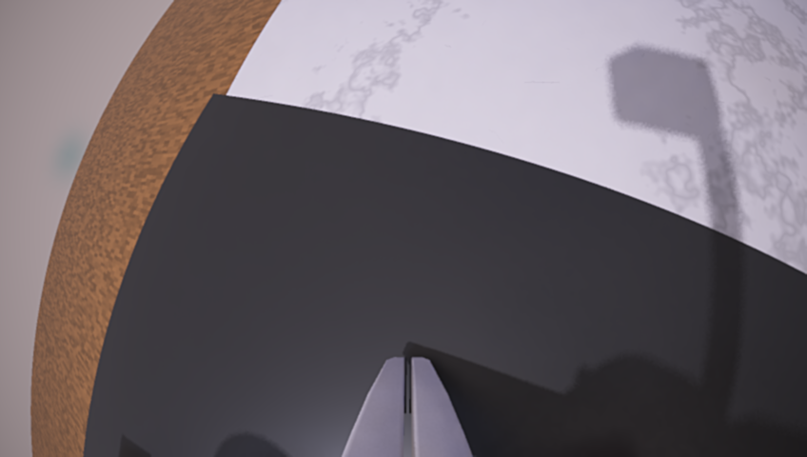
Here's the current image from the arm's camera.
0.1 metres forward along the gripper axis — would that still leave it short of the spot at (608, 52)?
no
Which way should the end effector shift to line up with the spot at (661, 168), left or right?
right
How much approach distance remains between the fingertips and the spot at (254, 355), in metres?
0.020 metres
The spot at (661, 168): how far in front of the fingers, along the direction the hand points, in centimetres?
2.6 centimetres
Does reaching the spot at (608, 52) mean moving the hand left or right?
right
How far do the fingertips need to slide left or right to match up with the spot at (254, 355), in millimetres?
left by 76 millimetres
